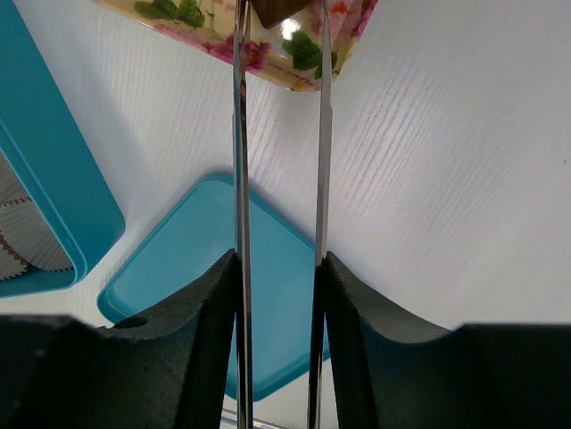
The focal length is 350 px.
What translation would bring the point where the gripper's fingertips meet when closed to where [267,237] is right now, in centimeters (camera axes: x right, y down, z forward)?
(-1.2, -0.1, 11.2)

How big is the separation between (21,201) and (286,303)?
20.4 cm

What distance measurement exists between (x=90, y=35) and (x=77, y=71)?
0.081 feet

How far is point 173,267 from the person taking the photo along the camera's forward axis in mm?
284

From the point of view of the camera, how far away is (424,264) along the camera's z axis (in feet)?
0.87

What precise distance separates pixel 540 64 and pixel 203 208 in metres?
0.22

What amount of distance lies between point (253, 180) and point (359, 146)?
0.243 ft

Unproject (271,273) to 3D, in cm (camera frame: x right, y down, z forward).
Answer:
(-1.2, 4.7, 27.8)

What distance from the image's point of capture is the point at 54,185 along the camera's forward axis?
206 millimetres

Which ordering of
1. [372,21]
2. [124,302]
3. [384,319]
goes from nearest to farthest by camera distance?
1. [384,319]
2. [372,21]
3. [124,302]

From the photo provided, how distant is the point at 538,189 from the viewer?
0.23 metres

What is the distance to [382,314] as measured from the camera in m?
0.08

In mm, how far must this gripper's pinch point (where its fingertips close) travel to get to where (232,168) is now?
107

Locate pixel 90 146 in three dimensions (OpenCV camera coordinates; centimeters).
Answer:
(-13.5, -4.7, 23.9)

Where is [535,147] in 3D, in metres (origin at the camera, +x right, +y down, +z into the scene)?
(0.154, -0.041, 0.214)

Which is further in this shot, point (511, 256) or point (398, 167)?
point (511, 256)

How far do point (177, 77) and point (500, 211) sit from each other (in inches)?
9.01

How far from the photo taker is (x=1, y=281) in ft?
0.86

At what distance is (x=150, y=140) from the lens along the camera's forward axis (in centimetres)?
23.3

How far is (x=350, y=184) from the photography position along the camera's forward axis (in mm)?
236

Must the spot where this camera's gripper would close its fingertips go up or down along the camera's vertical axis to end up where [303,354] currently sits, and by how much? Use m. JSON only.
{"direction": "down", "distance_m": 0.112}

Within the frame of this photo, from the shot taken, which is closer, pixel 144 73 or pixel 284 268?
pixel 144 73

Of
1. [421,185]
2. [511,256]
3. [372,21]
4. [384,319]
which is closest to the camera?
[384,319]

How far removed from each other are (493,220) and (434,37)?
13.0cm

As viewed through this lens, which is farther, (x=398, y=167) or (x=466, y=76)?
(x=398, y=167)

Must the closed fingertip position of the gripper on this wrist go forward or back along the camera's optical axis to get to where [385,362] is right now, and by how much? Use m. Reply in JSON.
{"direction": "back", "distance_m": 0.096}

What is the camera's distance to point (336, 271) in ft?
0.38
